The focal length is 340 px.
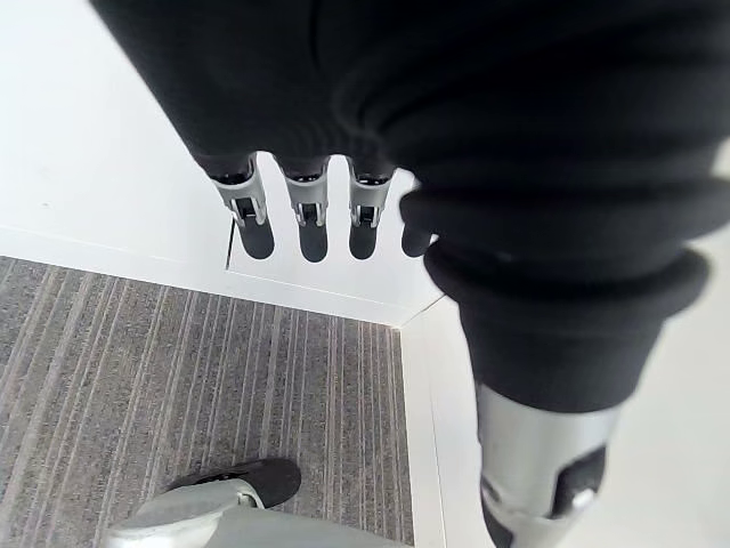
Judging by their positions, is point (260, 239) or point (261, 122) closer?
point (261, 122)

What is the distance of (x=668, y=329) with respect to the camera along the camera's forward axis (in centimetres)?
31.5

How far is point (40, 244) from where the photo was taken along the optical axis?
507mm

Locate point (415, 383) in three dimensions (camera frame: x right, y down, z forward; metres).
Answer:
(0.084, 0.196, 0.682)

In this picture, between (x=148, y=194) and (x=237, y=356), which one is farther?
(x=237, y=356)

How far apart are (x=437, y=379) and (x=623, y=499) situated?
331mm

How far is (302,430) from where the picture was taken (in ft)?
1.966

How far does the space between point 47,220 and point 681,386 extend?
2.403 ft

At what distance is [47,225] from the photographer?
18.23 inches

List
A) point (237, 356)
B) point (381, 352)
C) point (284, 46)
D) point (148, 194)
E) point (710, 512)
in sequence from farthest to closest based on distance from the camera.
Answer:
point (381, 352) > point (237, 356) > point (148, 194) > point (710, 512) > point (284, 46)

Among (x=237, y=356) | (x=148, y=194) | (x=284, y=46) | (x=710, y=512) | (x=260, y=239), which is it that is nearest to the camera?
(x=284, y=46)

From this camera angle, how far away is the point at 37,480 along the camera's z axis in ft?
1.414

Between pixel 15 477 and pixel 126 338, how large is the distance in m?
0.213

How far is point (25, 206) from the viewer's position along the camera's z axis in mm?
423

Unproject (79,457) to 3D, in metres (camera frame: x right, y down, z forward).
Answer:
(-0.393, 0.232, 0.460)

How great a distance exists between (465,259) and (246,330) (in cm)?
63.5

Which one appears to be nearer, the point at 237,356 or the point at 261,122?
the point at 261,122

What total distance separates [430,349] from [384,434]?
18.0cm

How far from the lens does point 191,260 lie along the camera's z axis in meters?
0.558

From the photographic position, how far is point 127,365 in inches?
21.36

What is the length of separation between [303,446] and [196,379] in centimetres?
21.1

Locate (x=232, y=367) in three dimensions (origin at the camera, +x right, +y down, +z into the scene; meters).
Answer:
(-0.246, 0.145, 0.602)

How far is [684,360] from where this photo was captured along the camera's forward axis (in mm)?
300
